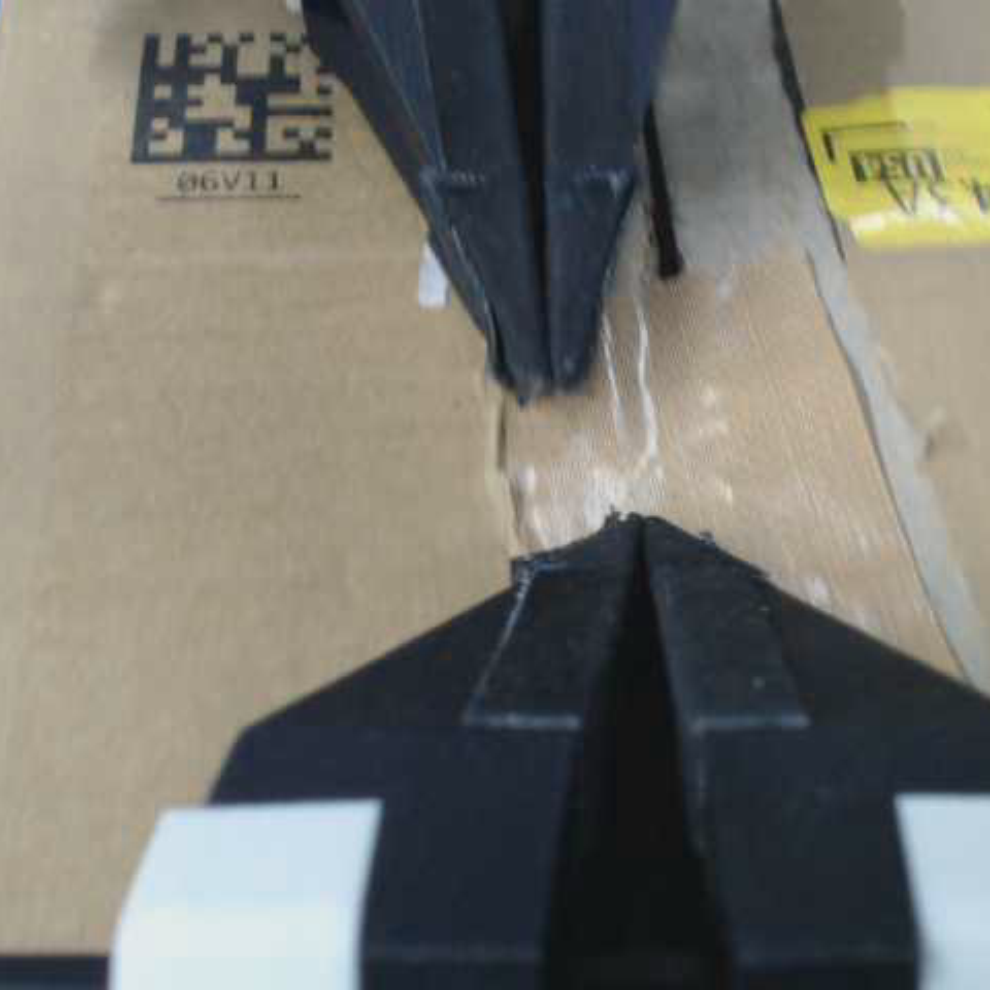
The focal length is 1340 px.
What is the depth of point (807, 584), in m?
0.17
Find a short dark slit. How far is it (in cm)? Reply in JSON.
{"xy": [665, 215], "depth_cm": 19.9}
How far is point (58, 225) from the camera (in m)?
0.20
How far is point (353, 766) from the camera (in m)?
0.09
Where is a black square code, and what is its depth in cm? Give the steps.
Pixel: (219, 100)
Opposite edges: (136, 98), (332, 95)
Span in pixels = √((332 - 136)² + (98 - 95)²) = 196 px
Physical span ≈ 3.2 cm
Distance from the camera = focal length × physical span / span in pixels = 1340 × 3.2 / 196 = 21.9 cm
